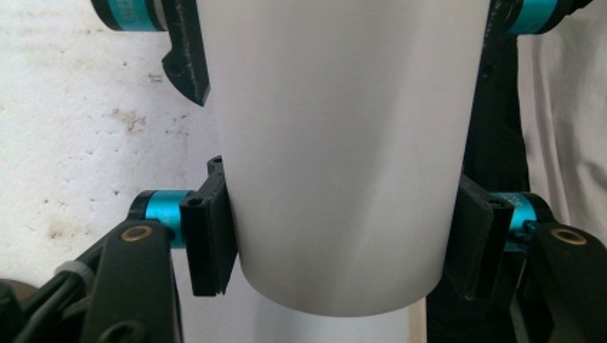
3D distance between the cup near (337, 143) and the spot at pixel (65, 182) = 0.189 meters.
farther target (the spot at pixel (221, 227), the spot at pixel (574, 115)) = The spot at pixel (574, 115).
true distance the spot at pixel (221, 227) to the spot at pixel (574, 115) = 0.355 meters.
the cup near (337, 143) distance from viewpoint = 0.061 meters.
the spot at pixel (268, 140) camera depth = 0.064 meters.
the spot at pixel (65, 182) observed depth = 0.180 meters.
